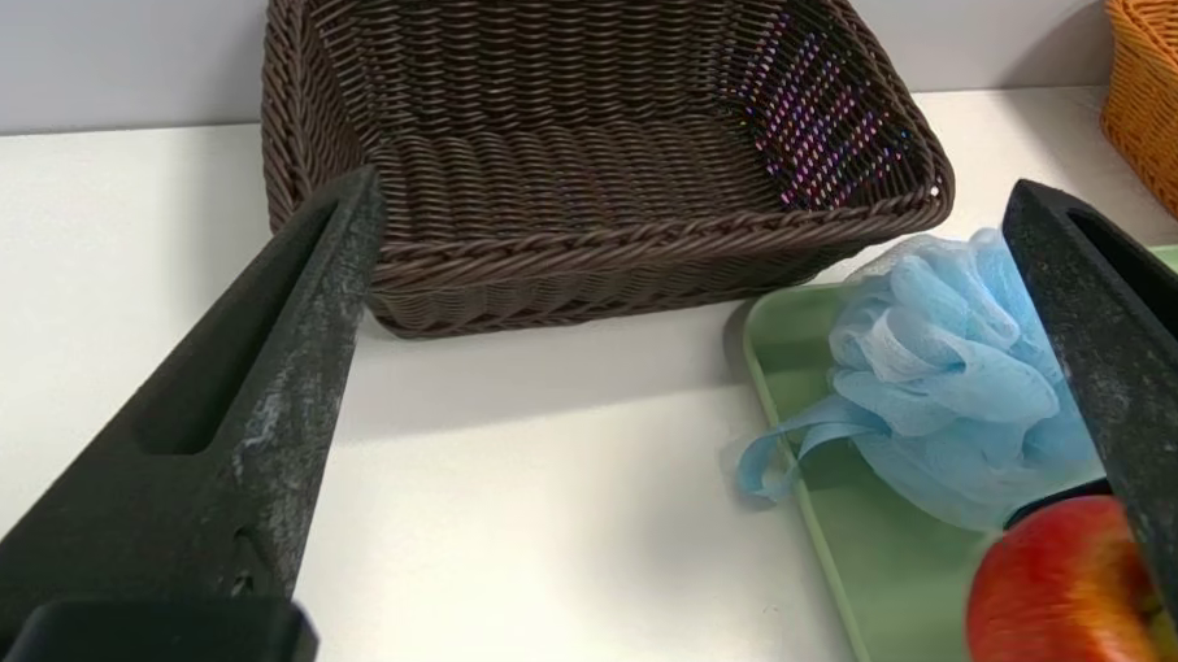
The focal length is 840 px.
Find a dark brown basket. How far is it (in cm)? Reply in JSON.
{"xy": [637, 127], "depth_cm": 50.3}
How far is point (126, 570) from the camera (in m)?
0.06
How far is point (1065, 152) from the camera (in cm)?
57.1
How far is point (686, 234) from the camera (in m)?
0.34
